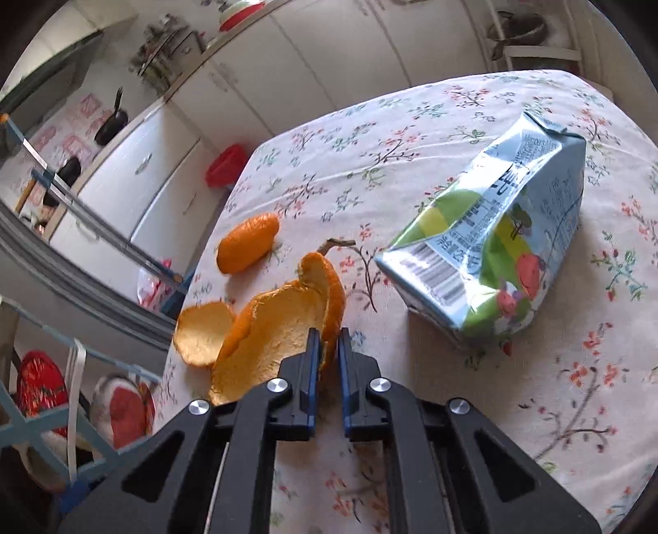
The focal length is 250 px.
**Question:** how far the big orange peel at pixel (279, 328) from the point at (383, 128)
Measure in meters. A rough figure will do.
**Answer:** approximately 0.22 meters

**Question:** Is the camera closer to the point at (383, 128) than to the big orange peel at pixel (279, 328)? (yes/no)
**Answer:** no

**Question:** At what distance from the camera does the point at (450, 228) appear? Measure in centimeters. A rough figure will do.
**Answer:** approximately 9 centimeters

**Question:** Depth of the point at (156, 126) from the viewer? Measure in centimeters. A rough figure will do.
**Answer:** approximately 91 centimeters

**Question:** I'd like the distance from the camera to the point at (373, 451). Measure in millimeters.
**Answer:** approximately 98 millimeters

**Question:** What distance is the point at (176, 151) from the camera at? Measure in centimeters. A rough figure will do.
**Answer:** approximately 105 centimeters

